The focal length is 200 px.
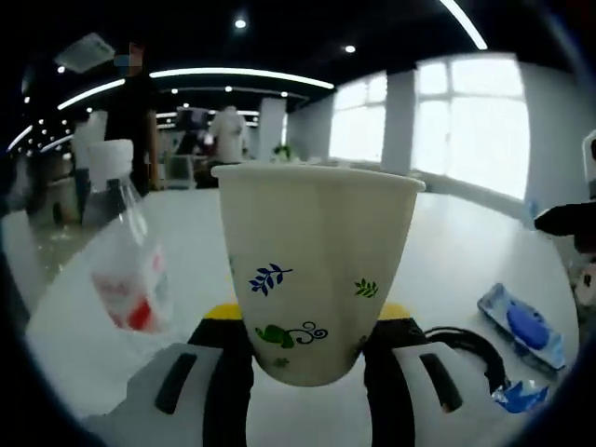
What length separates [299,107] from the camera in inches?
220.26

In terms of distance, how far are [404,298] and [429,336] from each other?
7.9 cm

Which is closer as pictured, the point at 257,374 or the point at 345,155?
the point at 257,374

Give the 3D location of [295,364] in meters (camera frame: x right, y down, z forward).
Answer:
(-0.005, 0.065, 0.071)

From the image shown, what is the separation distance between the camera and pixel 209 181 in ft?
6.955

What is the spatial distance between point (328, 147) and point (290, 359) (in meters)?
4.778

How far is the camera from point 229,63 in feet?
8.942

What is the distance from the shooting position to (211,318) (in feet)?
0.265

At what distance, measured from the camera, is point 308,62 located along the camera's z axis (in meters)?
3.054

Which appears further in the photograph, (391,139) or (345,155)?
(345,155)

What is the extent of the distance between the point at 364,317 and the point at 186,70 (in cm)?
426.1

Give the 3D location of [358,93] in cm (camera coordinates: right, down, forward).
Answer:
(104.6, -252.3, 332.5)

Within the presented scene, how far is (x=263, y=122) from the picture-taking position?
4970 mm

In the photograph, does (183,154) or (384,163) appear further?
(384,163)

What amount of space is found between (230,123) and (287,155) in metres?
1.263

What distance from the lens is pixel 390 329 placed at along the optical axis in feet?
0.237

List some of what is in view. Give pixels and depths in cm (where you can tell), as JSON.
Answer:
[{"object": "clear plastic bottle", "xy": [126, 251]}, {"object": "blue packet", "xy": [521, 326]}, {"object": "white paper cup", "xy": [317, 270], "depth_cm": 5.8}, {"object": "black cable", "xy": [475, 349]}, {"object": "crumpled blue wrapper", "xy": [517, 396]}, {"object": "table", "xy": [466, 251], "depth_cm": 37.0}]

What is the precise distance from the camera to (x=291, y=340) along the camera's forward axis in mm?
67
